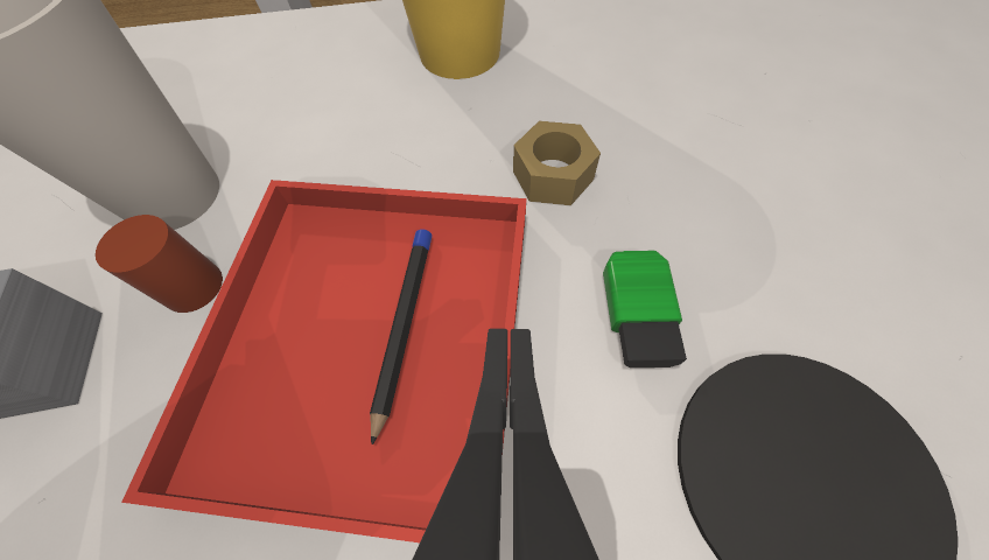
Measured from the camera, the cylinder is 6.9 in away.
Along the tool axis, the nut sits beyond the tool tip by 4.8 in.
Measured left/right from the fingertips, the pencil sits 1.8 in left.
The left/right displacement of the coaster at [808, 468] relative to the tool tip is 4.5 in right.
